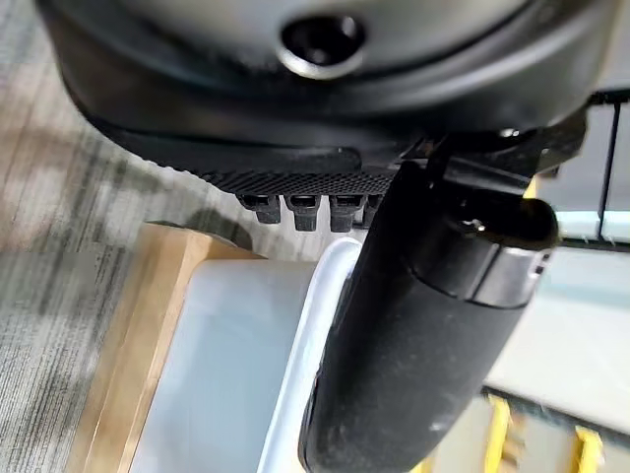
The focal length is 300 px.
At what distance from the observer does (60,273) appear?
464 millimetres

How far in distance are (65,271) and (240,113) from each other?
0.579 m

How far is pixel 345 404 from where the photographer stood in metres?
0.082

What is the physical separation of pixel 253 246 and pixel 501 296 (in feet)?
2.379

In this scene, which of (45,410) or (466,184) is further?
(45,410)

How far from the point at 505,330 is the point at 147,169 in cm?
62.2

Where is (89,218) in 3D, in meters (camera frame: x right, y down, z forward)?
(-0.390, -0.049, 0.485)

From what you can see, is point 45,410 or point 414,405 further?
point 45,410

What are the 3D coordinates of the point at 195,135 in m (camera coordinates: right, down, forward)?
(-0.025, -0.021, 0.056)

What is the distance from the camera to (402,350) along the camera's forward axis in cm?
7.1

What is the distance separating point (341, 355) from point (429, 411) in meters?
0.027

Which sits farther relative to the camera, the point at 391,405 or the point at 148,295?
the point at 148,295

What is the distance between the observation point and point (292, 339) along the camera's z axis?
0.326 metres

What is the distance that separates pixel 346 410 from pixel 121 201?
58.0 cm

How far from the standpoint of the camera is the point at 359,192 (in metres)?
0.111

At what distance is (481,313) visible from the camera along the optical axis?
64 millimetres

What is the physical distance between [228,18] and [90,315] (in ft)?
2.012

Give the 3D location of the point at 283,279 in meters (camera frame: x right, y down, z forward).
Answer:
(-0.056, 0.037, 0.358)

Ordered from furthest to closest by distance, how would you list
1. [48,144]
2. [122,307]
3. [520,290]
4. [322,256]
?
[122,307], [48,144], [322,256], [520,290]

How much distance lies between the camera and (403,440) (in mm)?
83

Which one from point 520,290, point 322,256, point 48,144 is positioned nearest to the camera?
point 520,290

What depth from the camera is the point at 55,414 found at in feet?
1.552

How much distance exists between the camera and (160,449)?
0.423 metres
